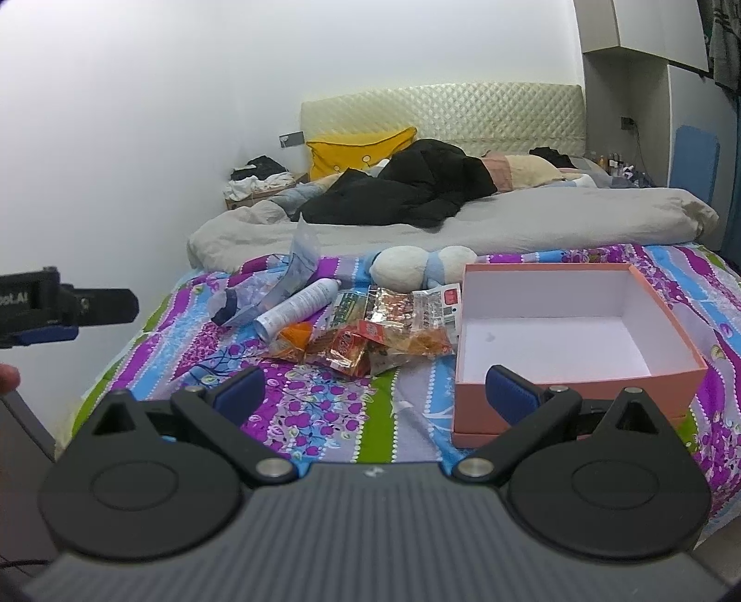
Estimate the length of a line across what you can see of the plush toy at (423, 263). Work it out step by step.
True span ≈ 8.2 cm
Edges: (423, 249), (423, 289)
Span in the image = 289 − 249 = 40 px
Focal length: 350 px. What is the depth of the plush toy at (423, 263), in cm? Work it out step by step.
Depth = focal length × true span ÷ span in the image = 350 × 8.2 ÷ 40 = 71.7 cm
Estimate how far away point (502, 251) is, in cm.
79.1
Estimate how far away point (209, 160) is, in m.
1.76
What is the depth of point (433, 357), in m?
0.56
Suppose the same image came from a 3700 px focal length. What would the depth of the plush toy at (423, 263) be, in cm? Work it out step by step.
Depth = focal length × true span ÷ span in the image = 3700 × 8.2 ÷ 40 = 758.5 cm
